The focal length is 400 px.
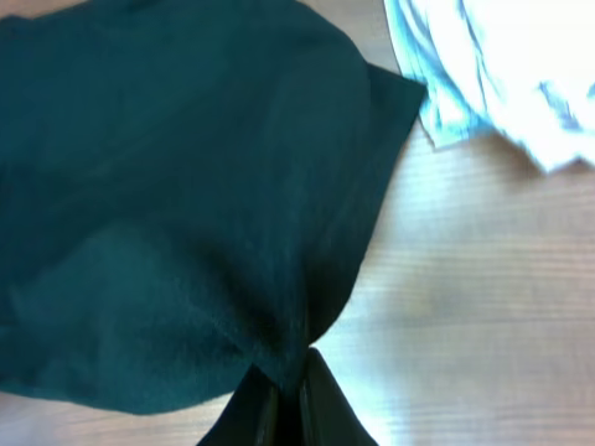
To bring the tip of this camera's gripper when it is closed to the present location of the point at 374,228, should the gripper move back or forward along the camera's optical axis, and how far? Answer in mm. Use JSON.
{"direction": "forward", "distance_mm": 329}

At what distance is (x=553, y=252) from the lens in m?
0.388

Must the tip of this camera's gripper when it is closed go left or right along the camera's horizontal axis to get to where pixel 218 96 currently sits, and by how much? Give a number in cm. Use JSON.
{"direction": "left", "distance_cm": 8.5}

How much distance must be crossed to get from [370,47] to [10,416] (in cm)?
64.0

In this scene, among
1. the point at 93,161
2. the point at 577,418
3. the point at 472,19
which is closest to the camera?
the point at 472,19

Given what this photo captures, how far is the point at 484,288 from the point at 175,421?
37.3cm

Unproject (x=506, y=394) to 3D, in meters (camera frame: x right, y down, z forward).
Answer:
(0.203, 0.167, 0.393)

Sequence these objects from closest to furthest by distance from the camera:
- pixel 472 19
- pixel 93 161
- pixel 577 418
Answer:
pixel 472 19 < pixel 577 418 < pixel 93 161

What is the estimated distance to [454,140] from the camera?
39.7cm

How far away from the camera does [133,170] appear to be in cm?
45.0

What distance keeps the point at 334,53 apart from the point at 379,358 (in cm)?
32.1

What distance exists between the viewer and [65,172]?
0.469 meters

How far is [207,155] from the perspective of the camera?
431 millimetres

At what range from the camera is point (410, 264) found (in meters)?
0.415

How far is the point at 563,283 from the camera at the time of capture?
1.264 ft

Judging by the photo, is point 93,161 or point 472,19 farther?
point 93,161

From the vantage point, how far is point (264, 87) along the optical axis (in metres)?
0.429

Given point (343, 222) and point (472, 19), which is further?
point (343, 222)

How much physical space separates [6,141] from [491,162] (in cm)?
57.1

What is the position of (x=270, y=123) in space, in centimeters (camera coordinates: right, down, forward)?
(-2.8, -10.4, 41.8)

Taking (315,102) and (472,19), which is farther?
(315,102)

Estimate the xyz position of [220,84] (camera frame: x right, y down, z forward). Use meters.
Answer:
(-0.086, -0.154, 0.444)

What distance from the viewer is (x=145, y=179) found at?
44.2cm

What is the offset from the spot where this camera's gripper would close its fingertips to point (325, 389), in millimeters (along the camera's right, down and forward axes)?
(7, -6, -25)

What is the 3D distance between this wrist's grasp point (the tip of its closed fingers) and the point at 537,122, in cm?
33.1

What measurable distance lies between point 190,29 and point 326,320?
36.6cm

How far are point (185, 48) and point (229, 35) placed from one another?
55 millimetres
